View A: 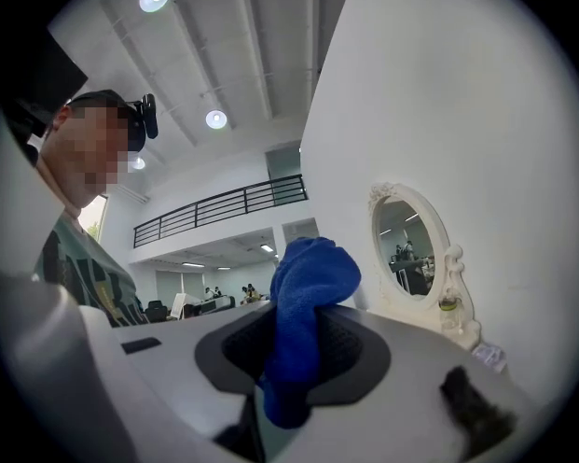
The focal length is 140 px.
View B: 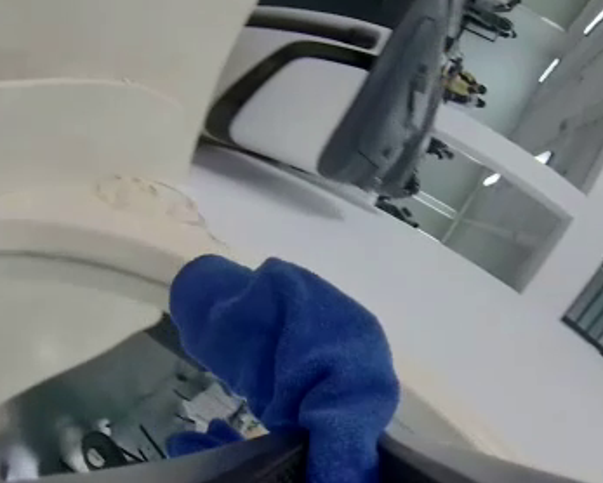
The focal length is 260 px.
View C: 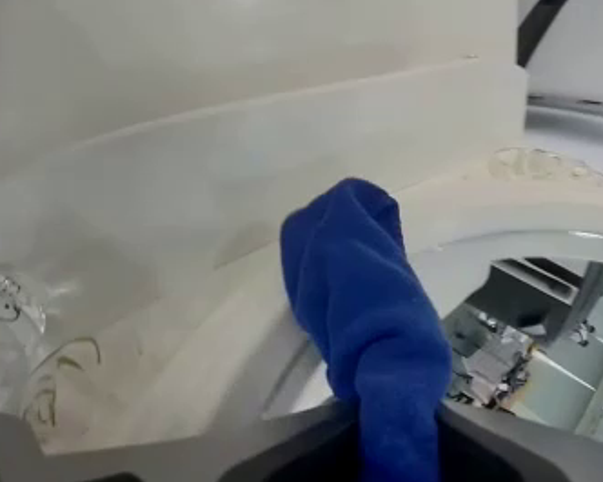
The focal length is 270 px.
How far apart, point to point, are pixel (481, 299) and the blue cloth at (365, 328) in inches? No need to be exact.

41 inches.

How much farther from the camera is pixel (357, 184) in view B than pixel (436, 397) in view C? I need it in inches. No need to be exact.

25 inches.

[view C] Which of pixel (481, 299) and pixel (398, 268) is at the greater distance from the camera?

Pixel (481, 299).

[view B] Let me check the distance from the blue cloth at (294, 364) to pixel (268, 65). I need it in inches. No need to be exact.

29 inches.

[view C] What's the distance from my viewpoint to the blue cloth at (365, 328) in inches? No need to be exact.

4 inches.

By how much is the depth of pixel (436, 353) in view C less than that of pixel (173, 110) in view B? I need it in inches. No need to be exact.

15 inches.

